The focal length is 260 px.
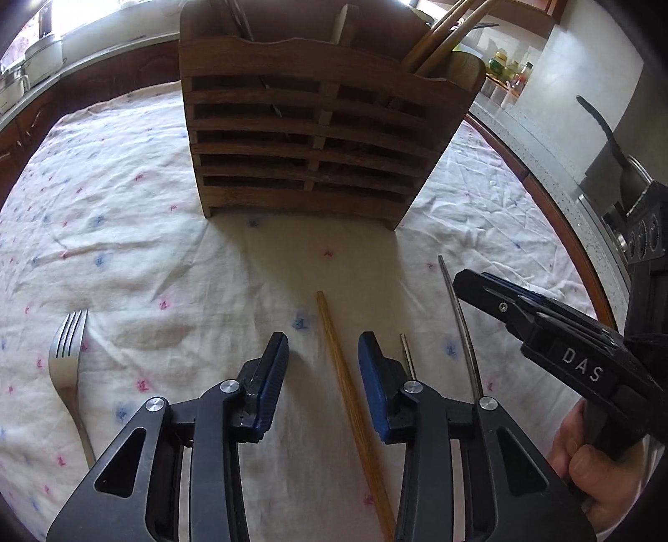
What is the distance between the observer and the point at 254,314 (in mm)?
131

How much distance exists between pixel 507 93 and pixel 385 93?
946mm

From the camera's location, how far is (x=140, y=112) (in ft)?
0.74

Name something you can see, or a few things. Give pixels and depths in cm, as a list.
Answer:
- wooden chopstick [355, 412]: 11.4 cm
- rack [317, 125]: 11.4 cm

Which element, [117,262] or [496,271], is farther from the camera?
[496,271]

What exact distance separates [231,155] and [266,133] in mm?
25

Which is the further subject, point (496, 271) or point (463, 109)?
point (496, 271)

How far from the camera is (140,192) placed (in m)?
0.16

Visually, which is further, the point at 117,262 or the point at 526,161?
the point at 526,161

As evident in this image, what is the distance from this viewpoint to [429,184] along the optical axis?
0.23 meters

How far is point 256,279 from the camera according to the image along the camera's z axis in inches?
5.59

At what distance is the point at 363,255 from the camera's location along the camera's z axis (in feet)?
0.55

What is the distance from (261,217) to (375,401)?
0.435 feet

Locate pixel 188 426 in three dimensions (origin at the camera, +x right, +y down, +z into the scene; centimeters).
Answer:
(-4.2, 4.8, 6.3)

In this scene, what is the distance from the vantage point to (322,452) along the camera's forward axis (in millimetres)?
101

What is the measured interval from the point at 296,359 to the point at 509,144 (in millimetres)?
538

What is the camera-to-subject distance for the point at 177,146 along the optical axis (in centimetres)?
19.2

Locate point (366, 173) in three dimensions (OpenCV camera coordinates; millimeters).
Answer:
(27, -60, 145)
